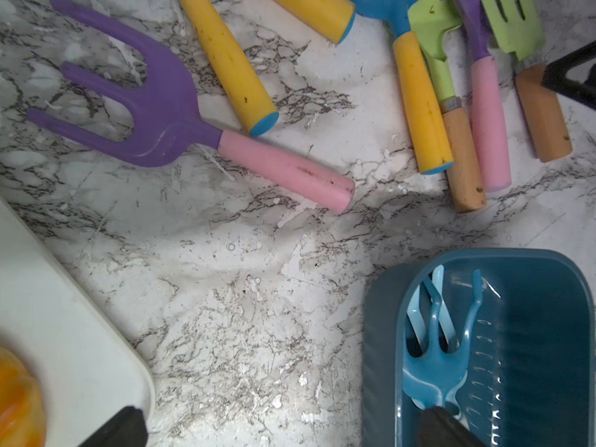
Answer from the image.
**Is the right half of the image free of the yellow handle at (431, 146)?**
no

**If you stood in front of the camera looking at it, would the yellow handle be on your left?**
yes

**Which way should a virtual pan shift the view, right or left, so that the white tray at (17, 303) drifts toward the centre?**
left

